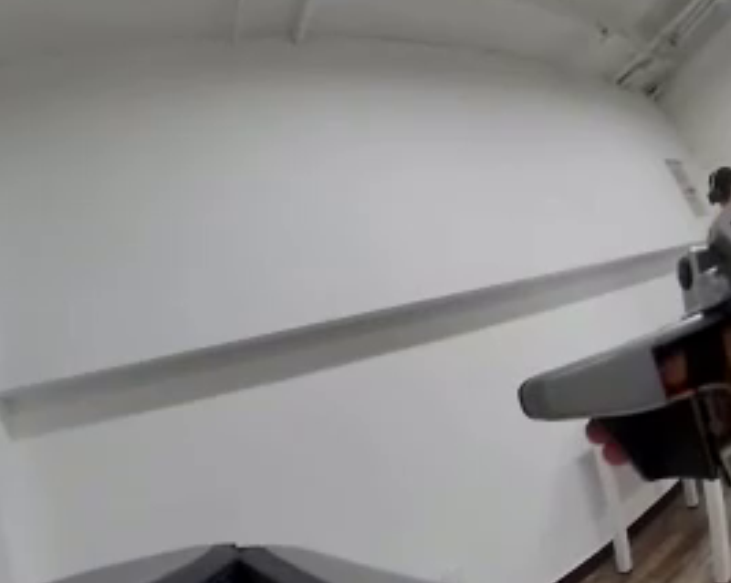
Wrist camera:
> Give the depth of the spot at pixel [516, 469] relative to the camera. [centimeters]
Maybe 183 centimetres.
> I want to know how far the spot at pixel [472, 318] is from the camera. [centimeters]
202 centimetres or so.
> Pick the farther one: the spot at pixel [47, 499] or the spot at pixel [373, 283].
The spot at pixel [373, 283] is the more distant one.
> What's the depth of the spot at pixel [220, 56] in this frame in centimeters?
Maybe 182 centimetres.
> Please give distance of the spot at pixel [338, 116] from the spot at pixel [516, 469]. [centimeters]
Roughly 178 centimetres in a straight line.
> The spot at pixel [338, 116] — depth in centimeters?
194 centimetres.
